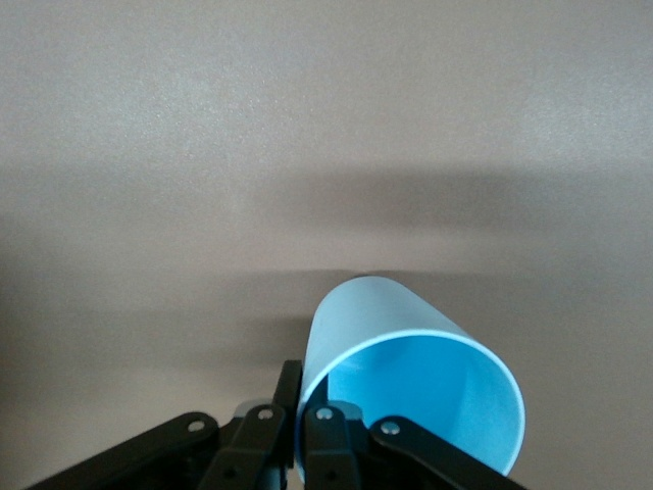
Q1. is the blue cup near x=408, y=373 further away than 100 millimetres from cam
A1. yep

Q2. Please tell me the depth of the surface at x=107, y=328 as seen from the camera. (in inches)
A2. about 8.8 inches

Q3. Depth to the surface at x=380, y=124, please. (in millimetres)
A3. about 198 millimetres

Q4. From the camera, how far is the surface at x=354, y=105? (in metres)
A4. about 0.196 metres

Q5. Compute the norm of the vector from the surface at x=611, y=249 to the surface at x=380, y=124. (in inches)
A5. about 5.6 inches

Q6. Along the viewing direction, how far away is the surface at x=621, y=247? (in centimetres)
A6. about 21.1 centimetres

